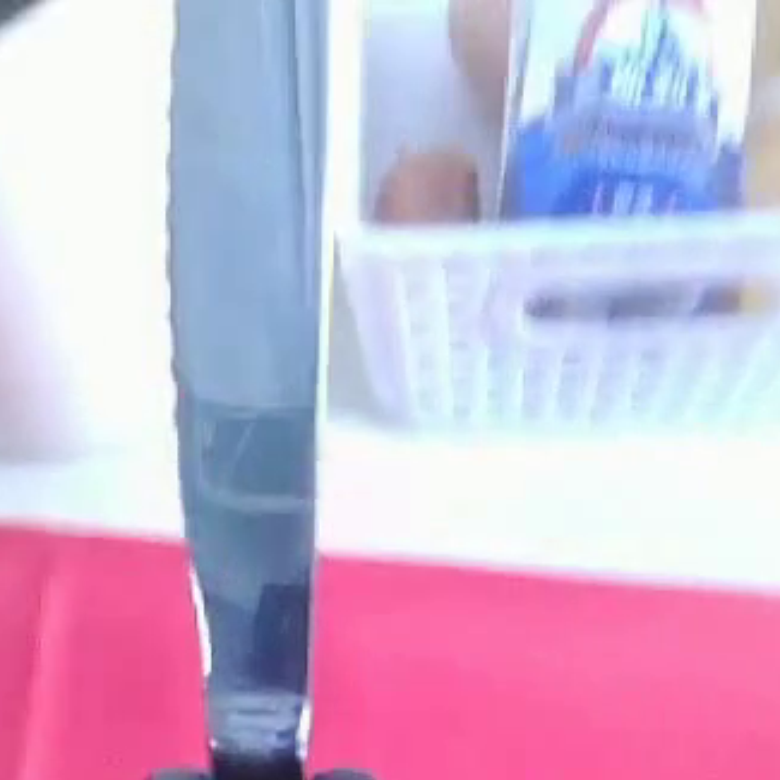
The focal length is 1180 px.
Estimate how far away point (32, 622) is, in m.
0.320
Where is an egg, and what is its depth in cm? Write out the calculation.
Location: (430, 186)
Edges: (382, 186), (478, 186)
Apparent span = 478 - 382 = 96 px
Actual span: about 2.6 cm
Distance from the camera = focal length * actual span / apparent span = 1180 * 2.6 / 96 = 32.0 cm
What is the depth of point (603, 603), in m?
0.300
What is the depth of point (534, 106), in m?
0.276
